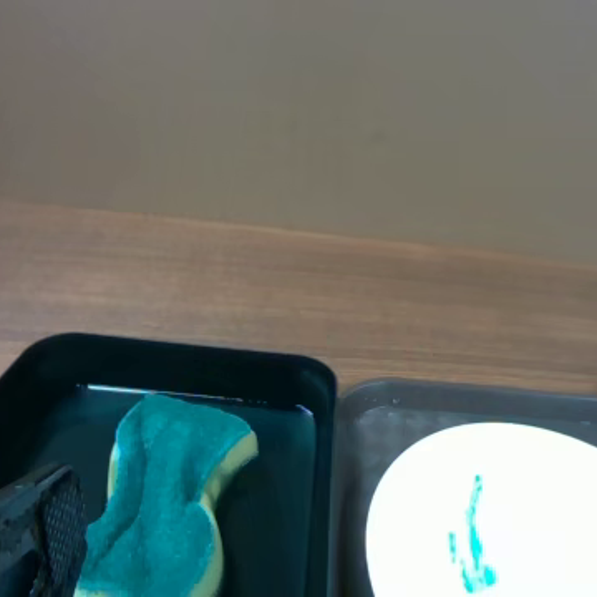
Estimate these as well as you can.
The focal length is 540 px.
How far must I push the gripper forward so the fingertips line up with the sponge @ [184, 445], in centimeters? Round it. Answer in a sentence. Depth-wise, along the approach, the sponge @ [184, 445] lies in front of the fingers by 15 centimeters.
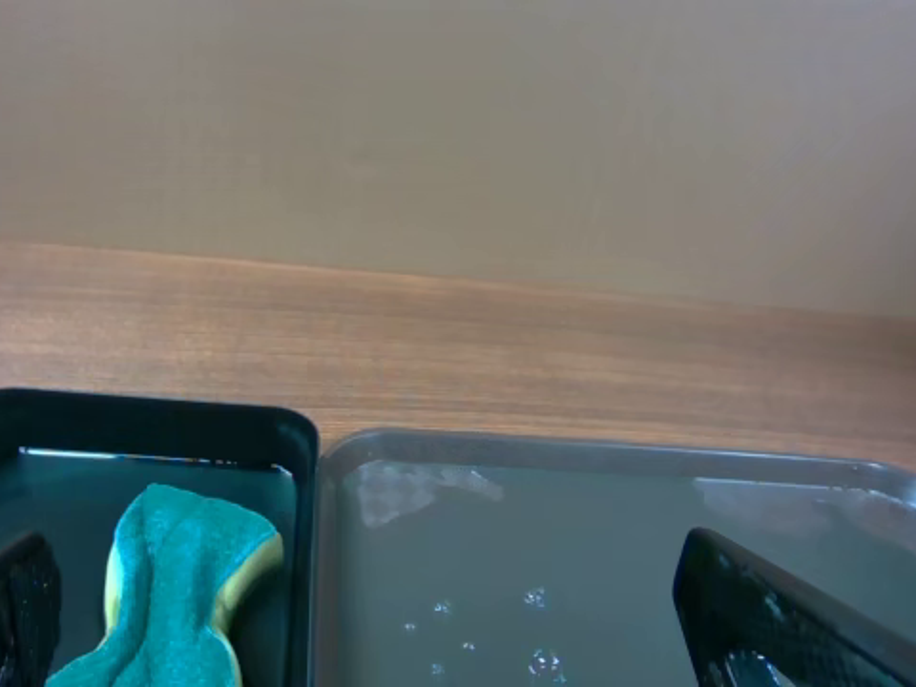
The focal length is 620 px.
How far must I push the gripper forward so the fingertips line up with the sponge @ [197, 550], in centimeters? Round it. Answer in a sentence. Depth-wise, along the approach, the sponge @ [197, 550] lies in front of the fingers by 12 centimeters.
